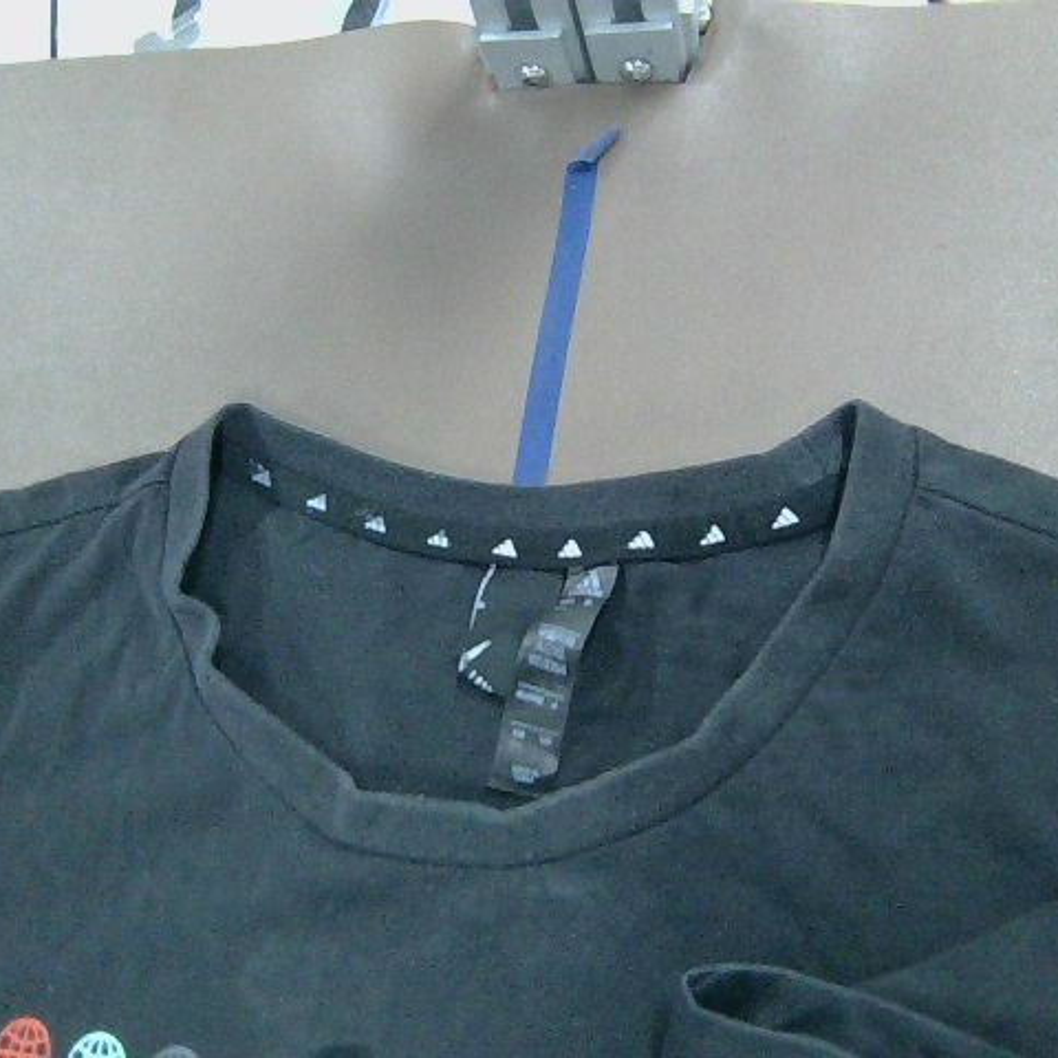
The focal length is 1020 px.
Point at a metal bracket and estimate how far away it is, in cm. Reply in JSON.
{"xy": [536, 42], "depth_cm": 30.9}
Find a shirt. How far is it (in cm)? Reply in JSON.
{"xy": [836, 748], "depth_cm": 24.2}
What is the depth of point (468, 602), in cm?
27.8
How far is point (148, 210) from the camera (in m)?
0.36
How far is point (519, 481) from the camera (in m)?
0.29
